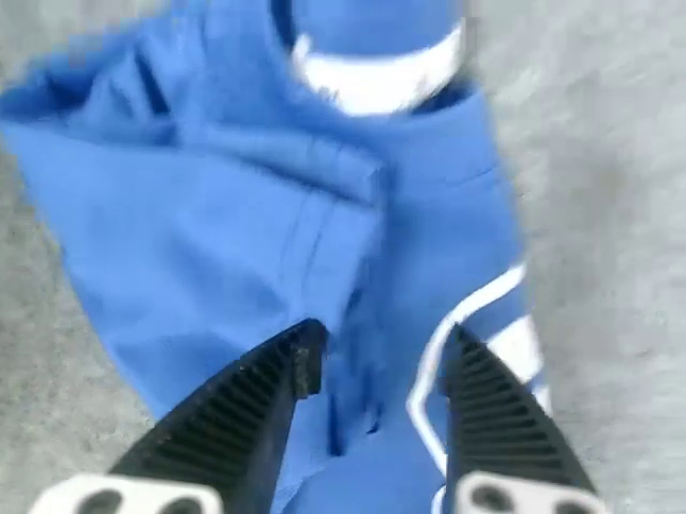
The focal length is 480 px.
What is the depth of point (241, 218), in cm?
12.9
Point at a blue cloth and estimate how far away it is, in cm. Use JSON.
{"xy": [215, 237], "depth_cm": 13.0}
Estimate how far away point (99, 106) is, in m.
0.127
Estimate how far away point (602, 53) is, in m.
0.140
